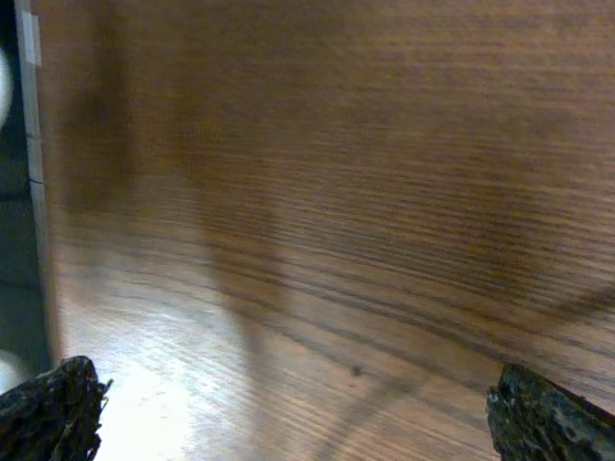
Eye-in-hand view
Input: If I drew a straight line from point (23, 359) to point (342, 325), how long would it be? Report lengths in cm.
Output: 10.4 cm.
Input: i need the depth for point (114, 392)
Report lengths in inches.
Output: 7.6 in.
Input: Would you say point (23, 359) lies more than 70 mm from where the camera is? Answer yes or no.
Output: Yes.
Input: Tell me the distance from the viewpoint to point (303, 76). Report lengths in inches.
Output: 5.9 in.
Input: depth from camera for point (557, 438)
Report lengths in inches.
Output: 2.9 in.
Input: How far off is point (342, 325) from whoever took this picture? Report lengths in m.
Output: 0.142 m.
